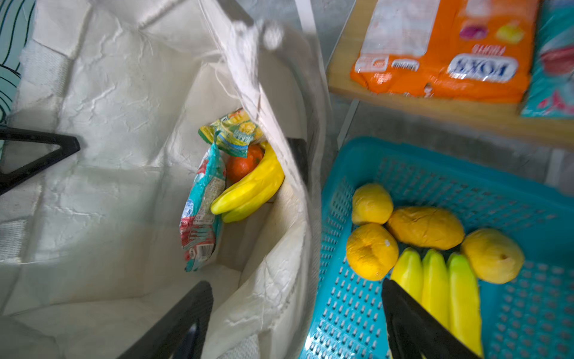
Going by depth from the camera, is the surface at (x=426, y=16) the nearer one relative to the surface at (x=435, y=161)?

yes

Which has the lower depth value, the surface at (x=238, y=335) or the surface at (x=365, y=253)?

the surface at (x=238, y=335)

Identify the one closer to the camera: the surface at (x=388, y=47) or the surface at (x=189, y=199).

the surface at (x=388, y=47)

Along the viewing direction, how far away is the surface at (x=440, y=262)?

~0.237 m

